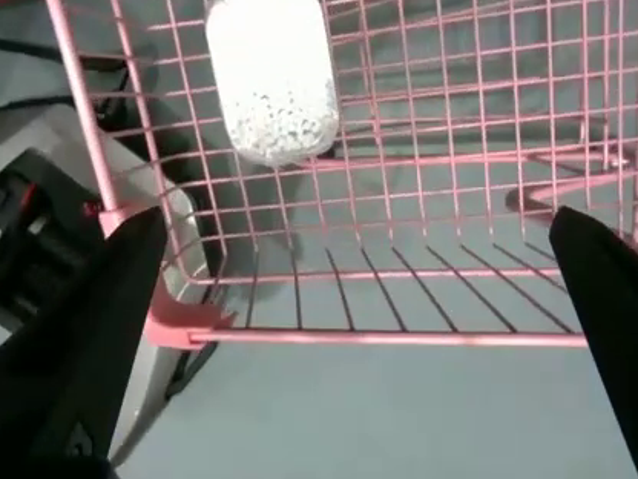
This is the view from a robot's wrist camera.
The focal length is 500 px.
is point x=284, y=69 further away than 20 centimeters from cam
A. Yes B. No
A
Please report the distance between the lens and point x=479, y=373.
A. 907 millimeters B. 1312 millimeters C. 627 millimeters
A
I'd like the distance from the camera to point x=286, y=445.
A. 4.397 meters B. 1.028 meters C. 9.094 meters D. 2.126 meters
B
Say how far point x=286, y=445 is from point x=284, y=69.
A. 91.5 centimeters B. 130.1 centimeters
A
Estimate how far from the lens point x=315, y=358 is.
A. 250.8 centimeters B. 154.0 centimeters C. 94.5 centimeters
C
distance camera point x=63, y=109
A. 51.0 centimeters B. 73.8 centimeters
B
